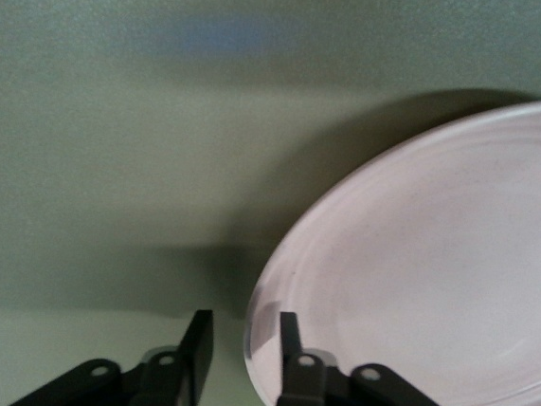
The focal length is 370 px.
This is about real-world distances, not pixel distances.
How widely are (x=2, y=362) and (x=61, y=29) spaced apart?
173 mm

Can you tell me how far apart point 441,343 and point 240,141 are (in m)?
0.141

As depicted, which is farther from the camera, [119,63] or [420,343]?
[420,343]

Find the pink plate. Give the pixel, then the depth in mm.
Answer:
(436,279), 161 mm

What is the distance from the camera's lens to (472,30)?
0.115 metres

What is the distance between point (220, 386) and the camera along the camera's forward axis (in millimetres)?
199

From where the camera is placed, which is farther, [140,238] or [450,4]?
[140,238]

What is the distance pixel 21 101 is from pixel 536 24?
16.8cm

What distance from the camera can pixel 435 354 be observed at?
0.604 feet

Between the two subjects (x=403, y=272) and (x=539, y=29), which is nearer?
(x=539, y=29)

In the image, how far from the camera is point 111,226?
0.484 feet

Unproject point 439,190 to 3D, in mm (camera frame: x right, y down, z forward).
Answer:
(64, -5, 139)

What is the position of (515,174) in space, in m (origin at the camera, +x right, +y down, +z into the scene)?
(0.091, -0.011, 0.136)

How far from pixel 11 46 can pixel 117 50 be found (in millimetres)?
33

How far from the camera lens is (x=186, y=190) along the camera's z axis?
14.0 centimetres

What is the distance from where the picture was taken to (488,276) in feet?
0.528

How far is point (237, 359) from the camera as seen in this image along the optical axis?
7.43 inches

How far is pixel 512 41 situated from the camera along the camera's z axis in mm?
116
